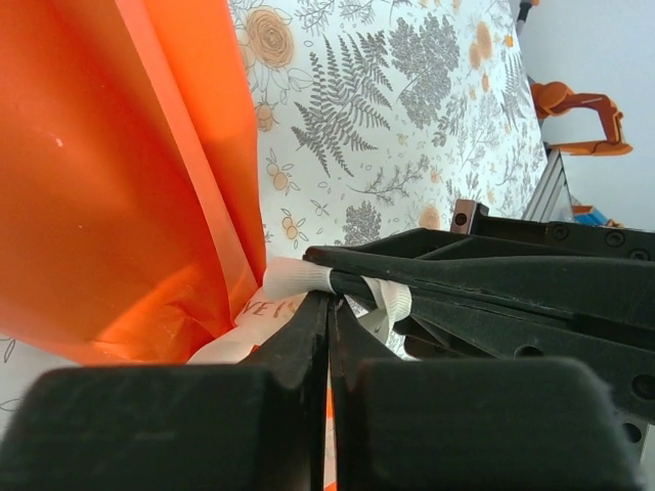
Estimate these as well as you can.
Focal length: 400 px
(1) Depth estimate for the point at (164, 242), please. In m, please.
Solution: 0.163 meters
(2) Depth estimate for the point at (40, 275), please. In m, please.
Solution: 0.132 meters
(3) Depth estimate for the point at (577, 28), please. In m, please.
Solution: 0.609 meters
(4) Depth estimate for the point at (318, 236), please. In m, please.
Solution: 0.307 meters
